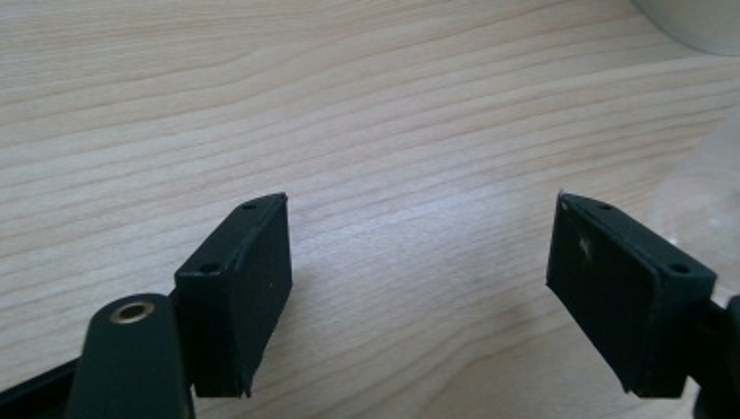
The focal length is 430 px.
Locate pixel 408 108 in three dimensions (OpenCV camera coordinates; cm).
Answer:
(1.3, -3.4, 14.2)

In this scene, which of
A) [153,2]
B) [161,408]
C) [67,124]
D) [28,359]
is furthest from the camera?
[153,2]

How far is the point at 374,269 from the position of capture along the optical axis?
0.115m

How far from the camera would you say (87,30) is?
15.1cm

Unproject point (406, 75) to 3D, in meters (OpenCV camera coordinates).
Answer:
(0.013, -0.047, 0.149)

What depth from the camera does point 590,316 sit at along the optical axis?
81 mm

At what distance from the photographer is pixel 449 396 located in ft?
0.333

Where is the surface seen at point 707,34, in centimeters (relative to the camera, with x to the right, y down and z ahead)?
(13.0, -6.7, 15.8)

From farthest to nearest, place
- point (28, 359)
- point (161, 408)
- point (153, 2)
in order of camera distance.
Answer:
point (153, 2)
point (28, 359)
point (161, 408)

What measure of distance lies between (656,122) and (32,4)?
0.752ft

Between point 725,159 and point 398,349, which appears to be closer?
point 398,349

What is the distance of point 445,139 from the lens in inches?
5.39

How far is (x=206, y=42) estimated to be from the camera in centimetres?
15.1

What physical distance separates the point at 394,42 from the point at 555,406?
12.8 cm

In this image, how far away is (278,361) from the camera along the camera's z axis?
0.340 feet

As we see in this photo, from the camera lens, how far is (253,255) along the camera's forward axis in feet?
0.245

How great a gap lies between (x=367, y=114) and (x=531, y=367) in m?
0.089

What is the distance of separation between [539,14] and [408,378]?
5.88 inches

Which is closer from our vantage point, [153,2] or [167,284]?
[167,284]

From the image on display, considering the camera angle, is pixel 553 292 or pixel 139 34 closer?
pixel 553 292

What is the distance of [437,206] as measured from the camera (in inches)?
4.93

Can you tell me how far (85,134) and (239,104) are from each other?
0.047 meters
